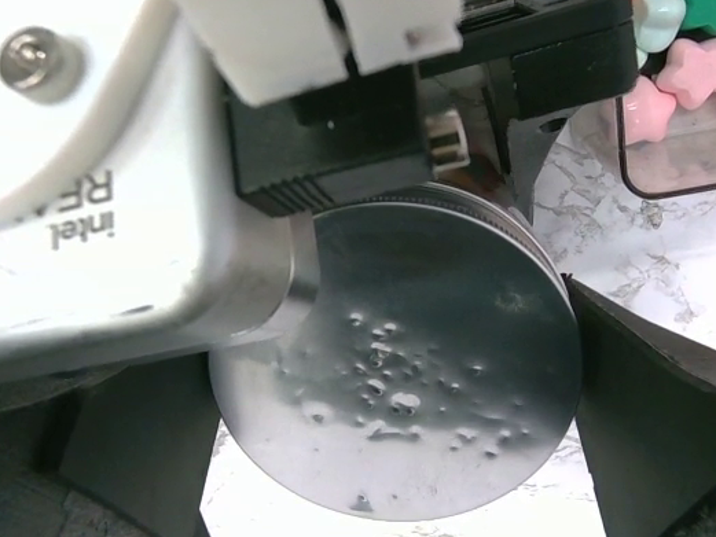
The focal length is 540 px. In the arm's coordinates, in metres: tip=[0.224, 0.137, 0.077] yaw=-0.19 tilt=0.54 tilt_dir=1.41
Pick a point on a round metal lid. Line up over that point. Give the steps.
Round metal lid: at (422, 390)
Where the gripper would land: (396, 294)
Offset right in the picture ≈ 0.007 m
Offset up in the picture ≈ -0.008 m
Picture right, in the arm's axes = (cos(yaw), sin(yaw)) = (cos(-0.19), sin(-0.19)) = (0.982, -0.189)
Picture up, in the arm's axes = (-sin(yaw), cos(yaw)) = (0.189, 0.982)
Move = offset right * picture right + offset up * picture up = 0.007 * (0.982, -0.189) + (-0.008) * (0.189, 0.982) = (0.005, -0.009) m
Goal = tip + move = (0.224, 0.137) + (0.005, -0.009) = (0.229, 0.128) m
Distance to move = sqrt(0.005^2 + (-0.009)^2) = 0.010 m
Lined up to begin with (within 0.02 m)? 0.010 < 0.02, so yes
